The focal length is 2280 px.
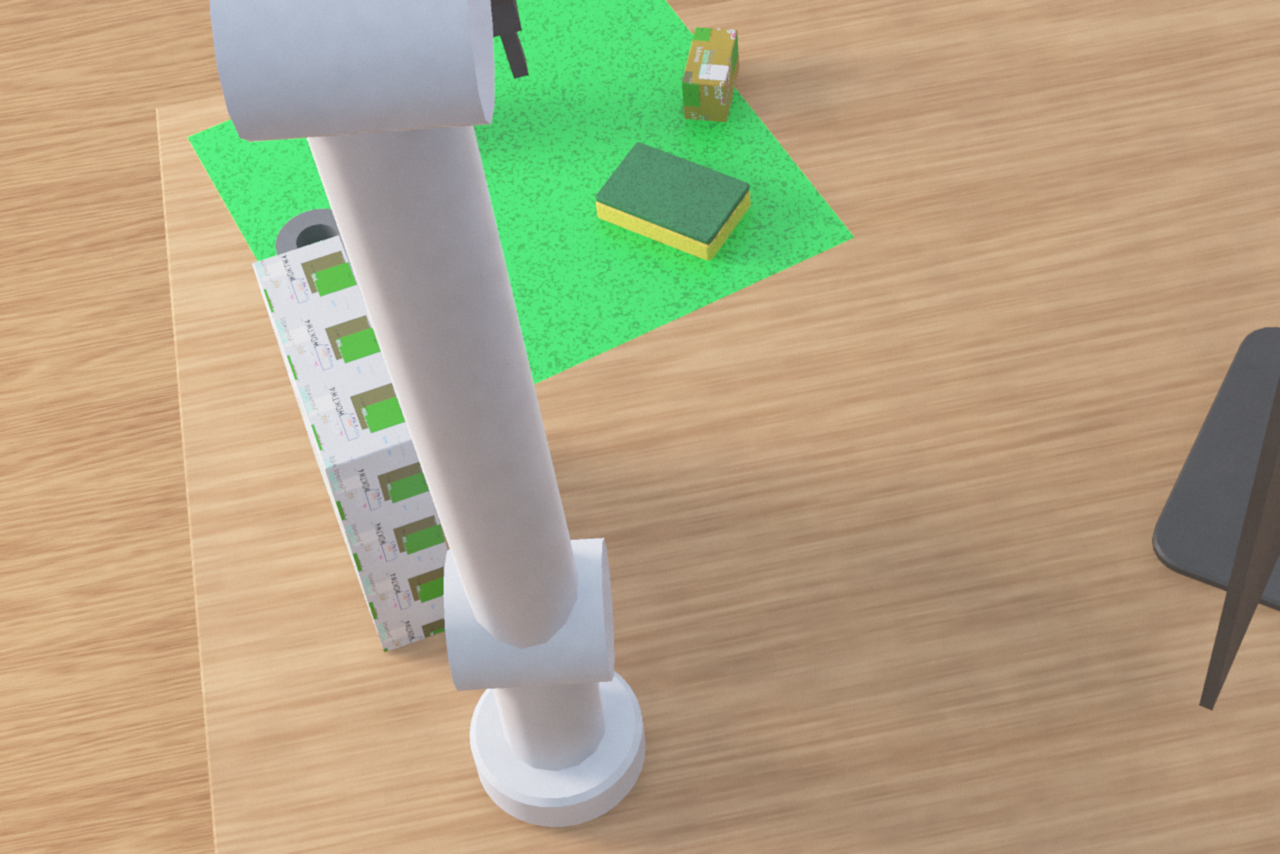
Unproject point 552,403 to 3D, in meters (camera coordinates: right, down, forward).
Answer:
(-0.062, -0.017, 1.620)

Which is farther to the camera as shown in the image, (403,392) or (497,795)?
(497,795)

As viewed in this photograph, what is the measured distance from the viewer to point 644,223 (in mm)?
1692

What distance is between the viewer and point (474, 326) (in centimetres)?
97.7

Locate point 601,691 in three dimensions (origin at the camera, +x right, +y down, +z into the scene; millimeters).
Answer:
(-24, 167, 1438)

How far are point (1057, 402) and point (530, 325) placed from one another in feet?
1.256

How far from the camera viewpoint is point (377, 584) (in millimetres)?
1445

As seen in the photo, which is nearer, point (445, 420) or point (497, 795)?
point (445, 420)

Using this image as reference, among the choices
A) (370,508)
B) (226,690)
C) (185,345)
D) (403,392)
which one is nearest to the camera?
(403,392)

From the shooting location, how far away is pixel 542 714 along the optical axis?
4.427 ft

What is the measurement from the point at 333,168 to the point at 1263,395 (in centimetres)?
88.6

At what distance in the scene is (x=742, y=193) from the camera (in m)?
1.692

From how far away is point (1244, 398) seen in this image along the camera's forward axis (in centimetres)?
156.4

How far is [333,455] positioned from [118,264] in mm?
1561

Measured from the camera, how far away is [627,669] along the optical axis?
4.876 feet

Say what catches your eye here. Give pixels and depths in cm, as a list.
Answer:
- box (710, 74): 174.5 cm

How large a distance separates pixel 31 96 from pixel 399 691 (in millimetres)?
1757

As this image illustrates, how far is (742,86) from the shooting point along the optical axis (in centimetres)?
179.1
